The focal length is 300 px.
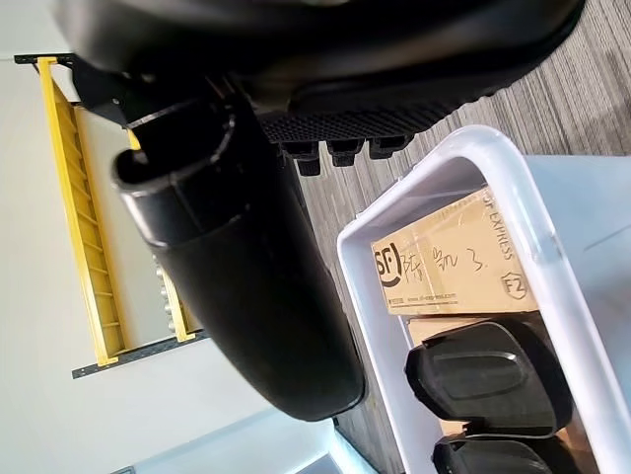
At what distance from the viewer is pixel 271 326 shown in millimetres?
64

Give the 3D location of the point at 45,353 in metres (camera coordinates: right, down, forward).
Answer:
(-1.364, 0.536, 1.524)

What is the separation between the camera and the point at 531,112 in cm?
60.9

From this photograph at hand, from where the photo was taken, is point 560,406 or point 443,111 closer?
point 443,111

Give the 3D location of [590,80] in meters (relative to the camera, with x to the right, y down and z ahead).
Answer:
(0.482, -0.291, 0.508)

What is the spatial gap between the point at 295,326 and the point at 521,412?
41.8 cm

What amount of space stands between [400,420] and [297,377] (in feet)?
1.975

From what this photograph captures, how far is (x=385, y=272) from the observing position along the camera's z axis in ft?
1.687

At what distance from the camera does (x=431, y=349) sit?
0.475 meters

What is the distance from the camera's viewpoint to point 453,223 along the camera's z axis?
37.1cm

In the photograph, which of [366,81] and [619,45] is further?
[619,45]

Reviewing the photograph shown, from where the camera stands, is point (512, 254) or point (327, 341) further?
point (512, 254)

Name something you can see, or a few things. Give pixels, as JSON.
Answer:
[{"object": "carton", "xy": [448, 263]}]

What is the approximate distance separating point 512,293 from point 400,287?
18.2cm

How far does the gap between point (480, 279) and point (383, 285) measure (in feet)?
0.638

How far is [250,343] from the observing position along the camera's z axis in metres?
0.065

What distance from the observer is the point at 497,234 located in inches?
12.64

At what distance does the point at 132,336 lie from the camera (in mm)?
1644
